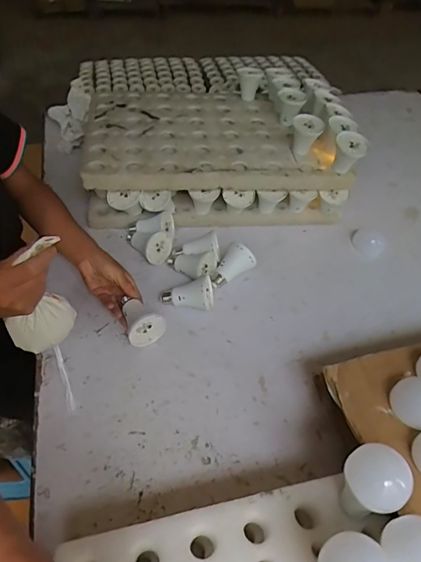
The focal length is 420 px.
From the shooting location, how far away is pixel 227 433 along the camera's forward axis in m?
0.61

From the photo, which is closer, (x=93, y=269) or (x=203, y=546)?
(x=203, y=546)

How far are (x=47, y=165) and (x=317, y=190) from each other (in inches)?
26.79

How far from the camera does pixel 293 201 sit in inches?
36.43

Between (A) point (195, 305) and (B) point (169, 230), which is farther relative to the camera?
(B) point (169, 230)

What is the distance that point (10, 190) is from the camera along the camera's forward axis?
728 mm

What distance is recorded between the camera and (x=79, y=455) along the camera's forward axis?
58.0cm

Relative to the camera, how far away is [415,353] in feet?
1.98

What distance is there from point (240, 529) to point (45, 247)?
1.310 ft

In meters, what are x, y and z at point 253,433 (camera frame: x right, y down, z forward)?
(0.063, 0.224, 0.616)

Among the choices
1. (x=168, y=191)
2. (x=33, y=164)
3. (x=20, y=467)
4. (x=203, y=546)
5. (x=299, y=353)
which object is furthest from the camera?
(x=33, y=164)

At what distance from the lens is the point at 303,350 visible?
72.4 centimetres

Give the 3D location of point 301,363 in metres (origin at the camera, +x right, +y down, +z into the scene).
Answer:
(0.154, 0.139, 0.705)

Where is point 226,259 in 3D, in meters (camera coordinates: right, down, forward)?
(0.031, -0.041, 0.803)

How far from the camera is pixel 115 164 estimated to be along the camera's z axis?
0.80m

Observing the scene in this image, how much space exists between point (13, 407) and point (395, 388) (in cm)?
66.5

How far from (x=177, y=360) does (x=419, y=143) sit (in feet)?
3.64

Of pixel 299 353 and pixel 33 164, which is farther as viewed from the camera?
pixel 33 164

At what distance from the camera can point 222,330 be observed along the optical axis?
74.2 cm

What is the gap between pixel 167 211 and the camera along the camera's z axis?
2.811ft

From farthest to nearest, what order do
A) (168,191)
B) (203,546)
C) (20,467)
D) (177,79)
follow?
(177,79), (20,467), (168,191), (203,546)

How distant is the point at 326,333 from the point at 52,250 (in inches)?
19.23

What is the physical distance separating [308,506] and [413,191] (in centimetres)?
89.1
